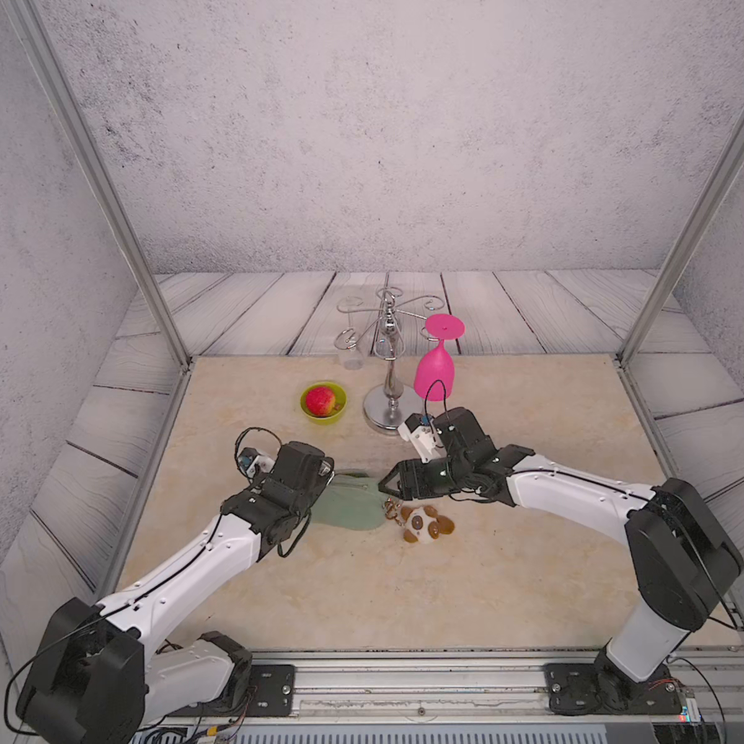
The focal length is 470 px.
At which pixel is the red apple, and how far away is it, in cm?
(319, 400), 106.8 cm
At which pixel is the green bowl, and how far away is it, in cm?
(340, 397), 109.9 cm
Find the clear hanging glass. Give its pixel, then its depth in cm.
(352, 353), 106.3 cm
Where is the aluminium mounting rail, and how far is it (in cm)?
(442, 697), 74.8 cm
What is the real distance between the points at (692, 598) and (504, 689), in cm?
42.7
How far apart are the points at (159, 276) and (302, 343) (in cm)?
37.3
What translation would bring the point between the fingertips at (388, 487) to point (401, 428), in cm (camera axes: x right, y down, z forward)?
2.3, -10.8, -2.2
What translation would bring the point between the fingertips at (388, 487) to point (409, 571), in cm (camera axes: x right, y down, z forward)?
4.0, 16.3, 1.9
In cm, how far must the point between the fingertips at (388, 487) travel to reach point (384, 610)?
21.6
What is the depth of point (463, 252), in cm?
104.1
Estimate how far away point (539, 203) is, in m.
0.958
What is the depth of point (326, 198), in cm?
95.5
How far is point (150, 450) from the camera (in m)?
1.108
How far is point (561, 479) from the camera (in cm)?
58.3
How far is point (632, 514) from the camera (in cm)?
48.8
